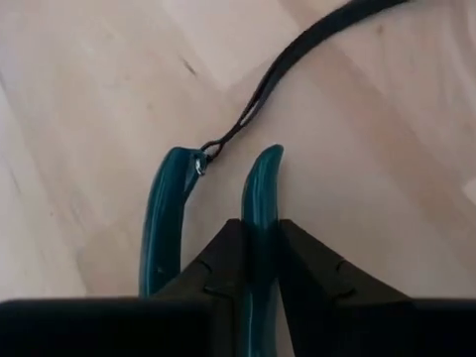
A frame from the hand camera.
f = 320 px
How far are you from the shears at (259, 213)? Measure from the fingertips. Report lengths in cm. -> 0.9 centimetres
